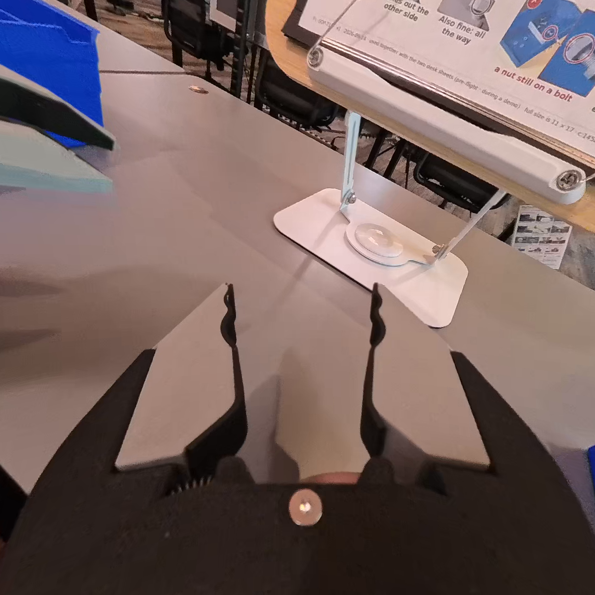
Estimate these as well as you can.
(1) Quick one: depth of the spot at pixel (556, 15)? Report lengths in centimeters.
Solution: ~17.4cm.
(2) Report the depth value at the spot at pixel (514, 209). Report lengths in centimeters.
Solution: ~292.1cm.
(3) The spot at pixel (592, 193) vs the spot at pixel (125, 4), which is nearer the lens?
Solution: The spot at pixel (592, 193).
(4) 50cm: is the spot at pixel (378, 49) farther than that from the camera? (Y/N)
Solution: N.
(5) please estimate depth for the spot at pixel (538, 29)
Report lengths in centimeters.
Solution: ~17.8cm.
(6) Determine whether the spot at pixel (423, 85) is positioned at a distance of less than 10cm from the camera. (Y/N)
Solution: N.
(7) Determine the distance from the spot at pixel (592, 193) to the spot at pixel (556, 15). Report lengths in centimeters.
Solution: ~10.7cm.
